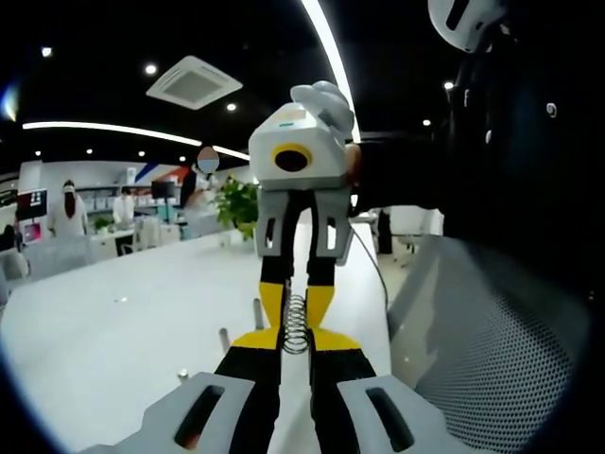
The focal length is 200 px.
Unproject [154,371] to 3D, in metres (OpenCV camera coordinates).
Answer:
(-0.198, 0.186, 0.170)

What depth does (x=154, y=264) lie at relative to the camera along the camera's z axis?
0.686m

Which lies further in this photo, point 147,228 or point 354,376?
point 147,228

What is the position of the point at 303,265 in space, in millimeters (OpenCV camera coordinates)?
(14, 106, 692)

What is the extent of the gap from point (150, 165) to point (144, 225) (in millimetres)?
2425

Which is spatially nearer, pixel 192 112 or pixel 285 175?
pixel 285 175

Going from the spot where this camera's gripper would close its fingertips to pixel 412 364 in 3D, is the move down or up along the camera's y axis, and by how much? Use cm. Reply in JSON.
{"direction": "down", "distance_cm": 11.4}

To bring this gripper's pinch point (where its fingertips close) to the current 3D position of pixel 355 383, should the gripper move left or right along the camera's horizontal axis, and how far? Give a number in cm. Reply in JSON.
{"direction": "right", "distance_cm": 1.7}

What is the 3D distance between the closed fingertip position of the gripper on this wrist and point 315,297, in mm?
35

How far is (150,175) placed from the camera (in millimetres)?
3871

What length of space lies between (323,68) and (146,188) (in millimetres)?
4302

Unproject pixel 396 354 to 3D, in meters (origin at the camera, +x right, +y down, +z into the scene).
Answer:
(0.145, 0.179, 0.236)

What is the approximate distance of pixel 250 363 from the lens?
69 millimetres

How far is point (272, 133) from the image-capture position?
119mm

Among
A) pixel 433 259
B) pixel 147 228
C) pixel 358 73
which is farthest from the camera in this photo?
pixel 147 228

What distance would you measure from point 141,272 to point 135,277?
6.4 cm

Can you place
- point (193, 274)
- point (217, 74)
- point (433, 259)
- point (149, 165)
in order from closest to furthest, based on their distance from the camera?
1. point (433, 259)
2. point (193, 274)
3. point (217, 74)
4. point (149, 165)

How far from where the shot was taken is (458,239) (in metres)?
0.218

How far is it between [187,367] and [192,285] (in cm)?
34.2

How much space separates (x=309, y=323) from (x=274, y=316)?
28 millimetres

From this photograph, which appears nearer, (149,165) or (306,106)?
(306,106)

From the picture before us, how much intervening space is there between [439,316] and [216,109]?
386.5cm

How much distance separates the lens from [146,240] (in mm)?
2554

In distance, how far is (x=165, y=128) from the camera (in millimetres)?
2919

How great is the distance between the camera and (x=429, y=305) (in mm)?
233

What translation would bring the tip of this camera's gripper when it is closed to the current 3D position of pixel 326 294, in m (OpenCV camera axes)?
(0.017, -0.013, 0.032)

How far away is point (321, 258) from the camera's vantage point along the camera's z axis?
156 millimetres
